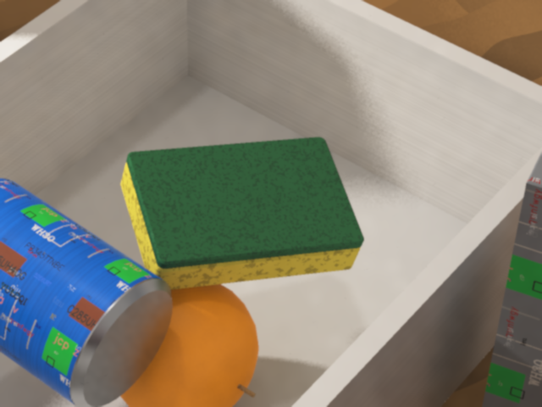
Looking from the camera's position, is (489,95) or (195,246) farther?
(489,95)

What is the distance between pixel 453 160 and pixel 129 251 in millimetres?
203

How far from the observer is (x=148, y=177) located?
2.691ft

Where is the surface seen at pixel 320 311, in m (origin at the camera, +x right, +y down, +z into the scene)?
(0.029, 0.063, 0.913)

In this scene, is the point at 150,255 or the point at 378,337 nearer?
the point at 378,337

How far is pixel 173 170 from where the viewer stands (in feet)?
2.71

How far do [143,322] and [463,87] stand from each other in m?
0.26

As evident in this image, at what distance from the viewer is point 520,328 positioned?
2.491ft

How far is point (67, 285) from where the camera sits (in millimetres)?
740

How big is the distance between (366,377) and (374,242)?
0.22 metres

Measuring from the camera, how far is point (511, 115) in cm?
89.2

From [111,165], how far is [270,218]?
204 mm

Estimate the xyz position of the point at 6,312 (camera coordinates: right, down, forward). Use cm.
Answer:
(-12.7, 5.2, 74.8)

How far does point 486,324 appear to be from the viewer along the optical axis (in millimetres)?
869

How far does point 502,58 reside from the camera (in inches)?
42.86

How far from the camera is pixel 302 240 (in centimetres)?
81.8

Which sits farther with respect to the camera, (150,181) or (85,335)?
(150,181)
